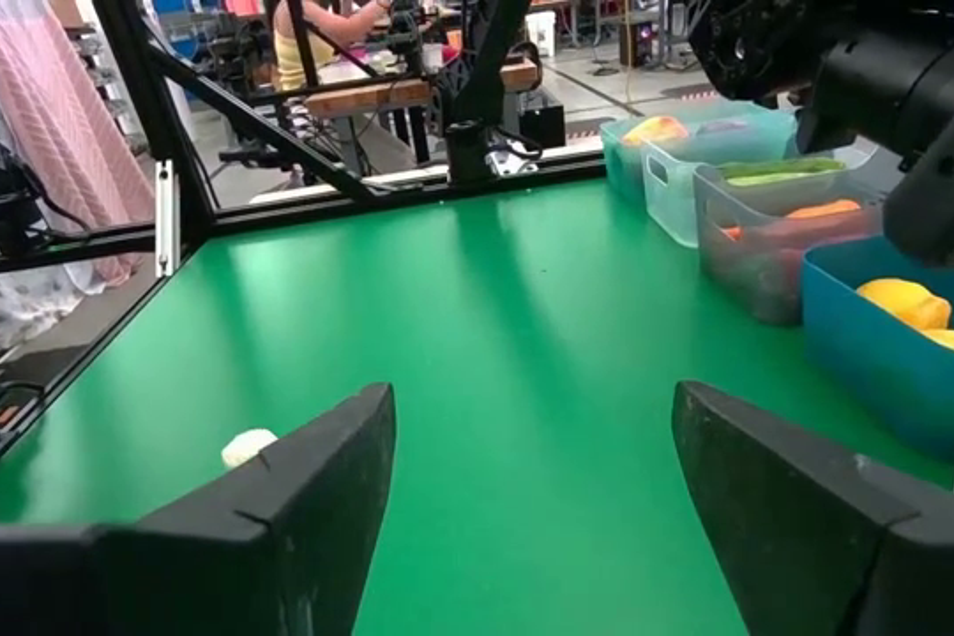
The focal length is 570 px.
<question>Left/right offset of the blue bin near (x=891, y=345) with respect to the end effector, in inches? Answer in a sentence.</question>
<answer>The left/right gap between the gripper fingers and the blue bin near (x=891, y=345) measures 7.7 inches right.</answer>
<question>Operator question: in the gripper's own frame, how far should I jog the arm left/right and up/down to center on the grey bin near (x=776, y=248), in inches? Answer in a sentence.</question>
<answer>Aligning the claw with the grey bin near (x=776, y=248) in the gripper frame takes 7.3 inches right and 1.3 inches down.</answer>
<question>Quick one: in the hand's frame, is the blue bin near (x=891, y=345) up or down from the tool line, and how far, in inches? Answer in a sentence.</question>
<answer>The gripper's vertical error to the blue bin near (x=891, y=345), expressed in its own frame, is 2.3 inches down.</answer>
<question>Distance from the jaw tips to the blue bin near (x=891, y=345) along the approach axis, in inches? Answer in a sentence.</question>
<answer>The gripper's remaining advance to be level with the blue bin near (x=891, y=345) is 6.5 inches.</answer>
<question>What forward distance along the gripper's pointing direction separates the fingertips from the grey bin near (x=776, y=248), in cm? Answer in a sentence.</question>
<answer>In the pointing direction, the distance still to close between the jaws and the grey bin near (x=776, y=248) is 27.0 centimeters.</answer>
